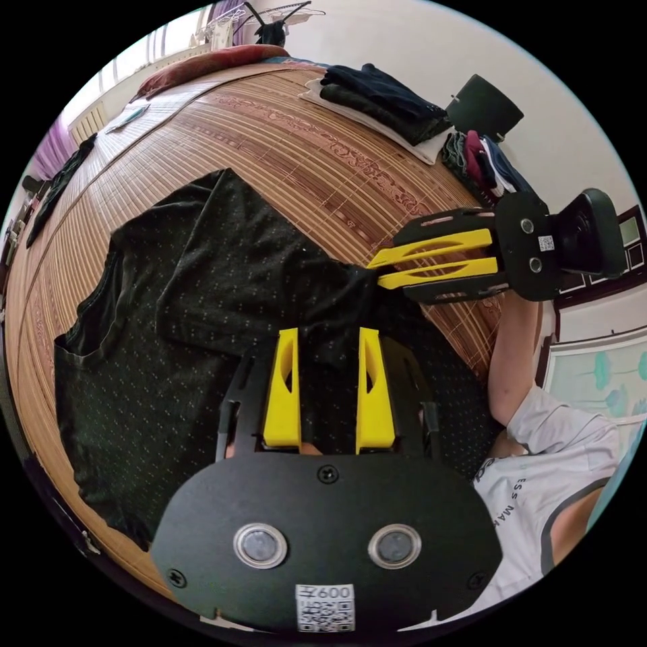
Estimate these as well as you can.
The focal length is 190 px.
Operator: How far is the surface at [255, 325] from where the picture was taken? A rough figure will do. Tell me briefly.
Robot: The camera sees the surface at [255, 325] at a depth of 0.19 m.
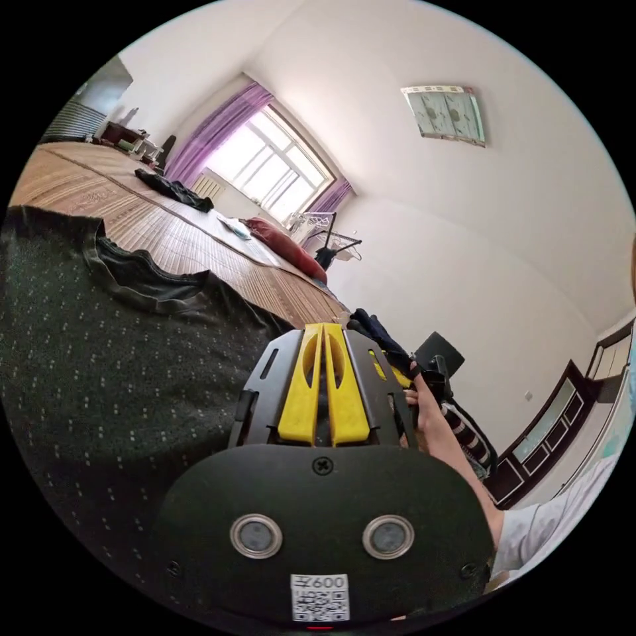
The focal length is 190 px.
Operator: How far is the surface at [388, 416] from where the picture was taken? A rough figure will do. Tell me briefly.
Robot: The camera sees the surface at [388, 416] at a depth of 0.07 m.
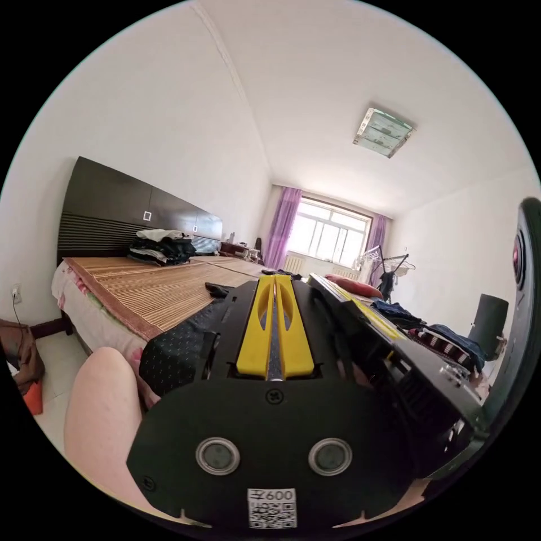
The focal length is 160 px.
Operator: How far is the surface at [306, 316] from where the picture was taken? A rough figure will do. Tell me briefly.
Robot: The camera sees the surface at [306, 316] at a depth of 0.09 m.
